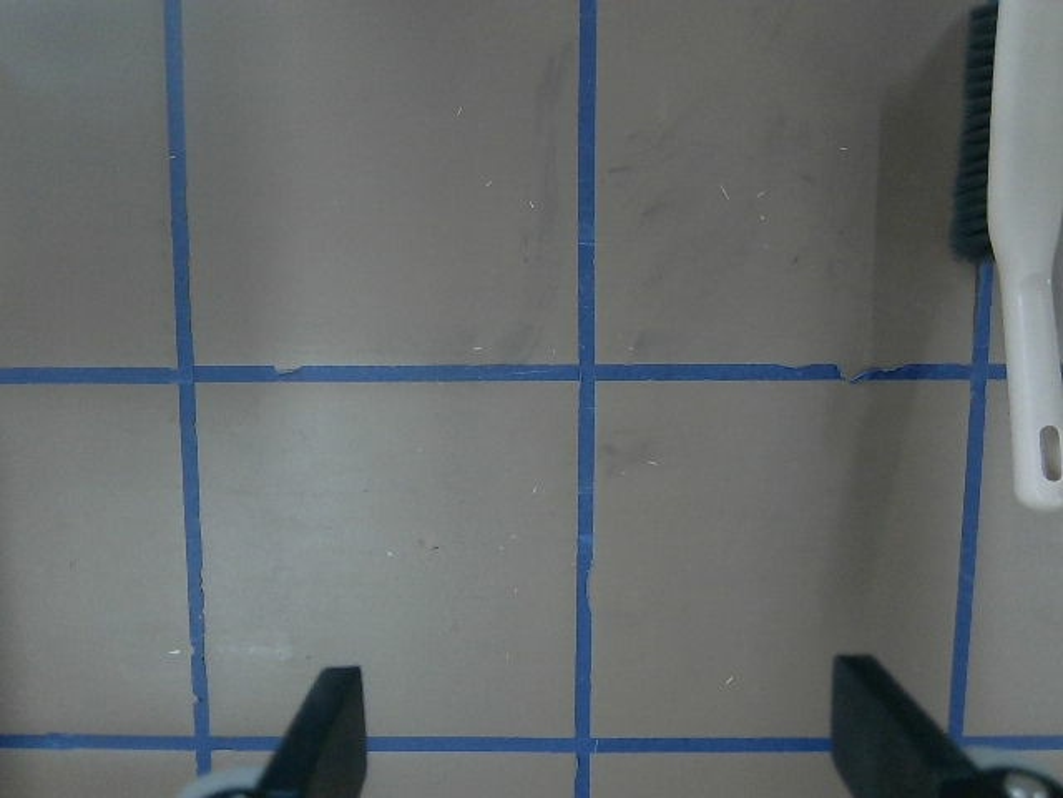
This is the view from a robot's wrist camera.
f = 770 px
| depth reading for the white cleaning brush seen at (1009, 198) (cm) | 40.0 |
